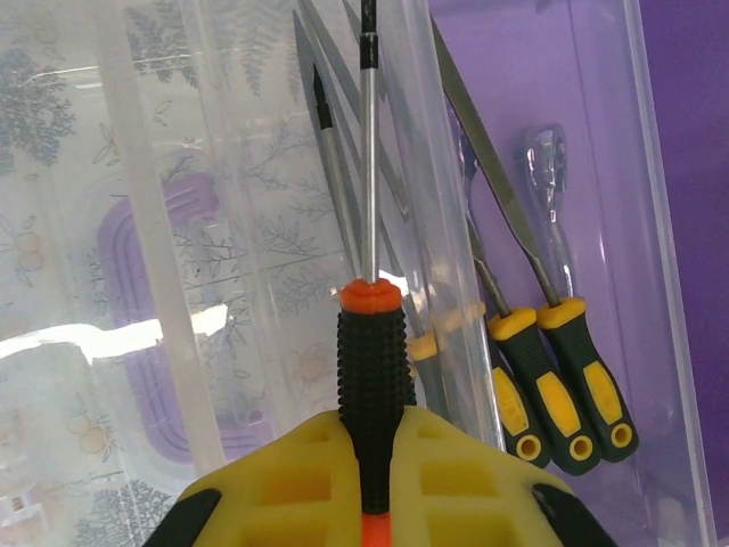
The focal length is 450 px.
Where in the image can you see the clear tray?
(238, 229)

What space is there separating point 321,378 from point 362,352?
0.439ft

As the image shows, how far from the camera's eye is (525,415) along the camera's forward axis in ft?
0.465

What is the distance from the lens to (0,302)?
0.189 meters

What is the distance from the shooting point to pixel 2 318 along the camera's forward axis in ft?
0.621

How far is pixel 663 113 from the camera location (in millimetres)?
231

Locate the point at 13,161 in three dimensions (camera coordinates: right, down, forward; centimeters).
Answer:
(-15.2, -4.8, 18.7)

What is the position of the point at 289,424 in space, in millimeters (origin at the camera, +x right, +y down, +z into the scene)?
(-38, 73, 216)

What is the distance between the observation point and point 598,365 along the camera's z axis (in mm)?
151

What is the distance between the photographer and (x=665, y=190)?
0.787ft

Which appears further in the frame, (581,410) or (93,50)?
(93,50)

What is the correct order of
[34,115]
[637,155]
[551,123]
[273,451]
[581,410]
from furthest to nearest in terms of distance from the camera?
[637,155] → [551,123] → [34,115] → [581,410] → [273,451]

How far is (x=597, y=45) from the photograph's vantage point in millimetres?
241

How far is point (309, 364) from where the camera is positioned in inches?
8.55

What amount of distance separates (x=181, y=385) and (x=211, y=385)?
0.013m

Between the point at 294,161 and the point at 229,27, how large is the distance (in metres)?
0.067

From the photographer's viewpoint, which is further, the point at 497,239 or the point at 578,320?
the point at 497,239

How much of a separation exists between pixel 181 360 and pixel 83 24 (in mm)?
154

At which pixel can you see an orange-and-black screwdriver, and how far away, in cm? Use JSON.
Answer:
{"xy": [374, 364], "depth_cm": 9.1}
